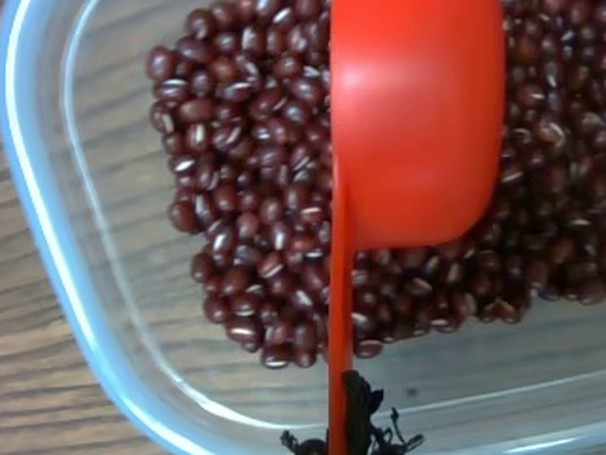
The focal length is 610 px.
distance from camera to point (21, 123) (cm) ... 19.4
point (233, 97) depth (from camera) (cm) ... 14.4
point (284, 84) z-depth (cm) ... 14.1
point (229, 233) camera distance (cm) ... 14.7
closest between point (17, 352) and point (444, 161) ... point (444, 161)
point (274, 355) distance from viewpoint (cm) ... 14.7
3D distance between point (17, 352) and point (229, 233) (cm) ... 11.3
